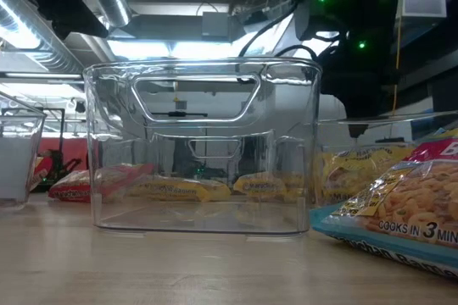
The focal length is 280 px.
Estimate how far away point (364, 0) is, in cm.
36.8
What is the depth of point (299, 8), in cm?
38.8
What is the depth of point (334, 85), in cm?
36.1
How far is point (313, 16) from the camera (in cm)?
36.4
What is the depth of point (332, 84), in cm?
36.2
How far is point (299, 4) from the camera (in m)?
0.39
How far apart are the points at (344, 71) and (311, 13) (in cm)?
10.2
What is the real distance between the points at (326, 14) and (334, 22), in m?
0.02
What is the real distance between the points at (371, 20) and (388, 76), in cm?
14.1
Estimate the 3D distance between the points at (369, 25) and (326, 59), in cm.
6.6
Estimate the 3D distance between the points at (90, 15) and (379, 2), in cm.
41.0
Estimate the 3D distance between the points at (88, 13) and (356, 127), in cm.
44.7
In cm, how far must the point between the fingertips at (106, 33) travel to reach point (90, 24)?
2.7
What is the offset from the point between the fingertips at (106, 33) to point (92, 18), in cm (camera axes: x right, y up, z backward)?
-1.6, 1.7, 1.6
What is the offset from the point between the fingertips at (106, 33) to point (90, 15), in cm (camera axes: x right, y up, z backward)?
-1.9, 2.0, 1.8
